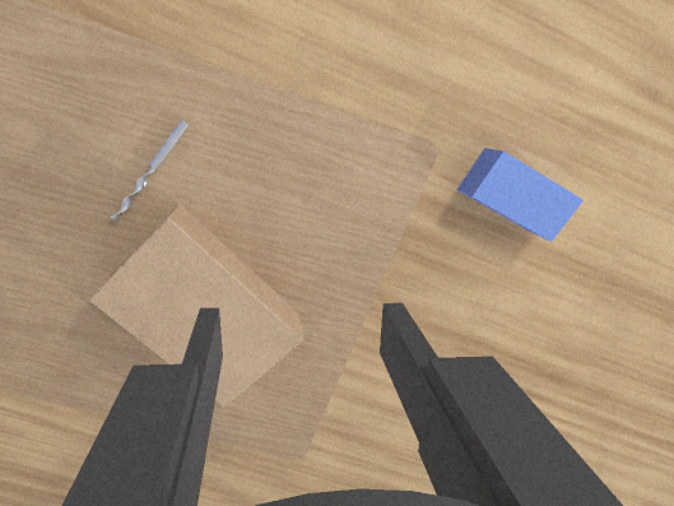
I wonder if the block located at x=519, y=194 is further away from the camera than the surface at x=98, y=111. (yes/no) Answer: yes
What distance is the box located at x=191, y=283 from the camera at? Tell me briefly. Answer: 20.7 centimetres.
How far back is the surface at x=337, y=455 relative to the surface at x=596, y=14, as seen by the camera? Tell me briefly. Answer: Looks like 6.9 centimetres.
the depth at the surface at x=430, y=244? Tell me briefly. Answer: Close to 25.9 centimetres.
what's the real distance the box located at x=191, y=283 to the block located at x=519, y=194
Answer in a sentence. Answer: They're about 17.7 centimetres apart.
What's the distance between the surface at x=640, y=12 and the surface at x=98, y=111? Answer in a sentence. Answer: I get 27.9 centimetres.
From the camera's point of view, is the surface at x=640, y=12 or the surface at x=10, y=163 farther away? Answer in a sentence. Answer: The surface at x=640, y=12 is more distant.
